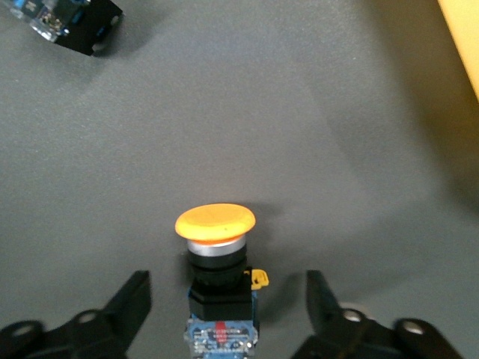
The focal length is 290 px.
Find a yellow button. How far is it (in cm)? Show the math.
Position in the image: (217, 222)
Edge pixels: (176, 222), (254, 222)
Span in the image = 254 - 176 = 78 px
Real span ~ 3.8 cm
Depth = focal length * real span / span in the image = 290 * 3.8 / 78 = 14.1 cm
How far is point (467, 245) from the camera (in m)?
0.161
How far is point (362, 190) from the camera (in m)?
0.158
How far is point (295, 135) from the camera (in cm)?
15.4
